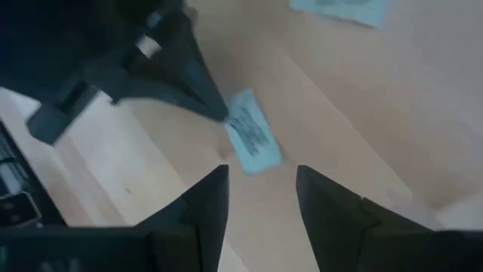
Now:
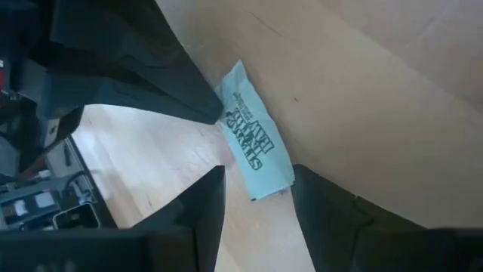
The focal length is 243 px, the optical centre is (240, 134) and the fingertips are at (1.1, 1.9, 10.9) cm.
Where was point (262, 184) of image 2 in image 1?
[257, 165]
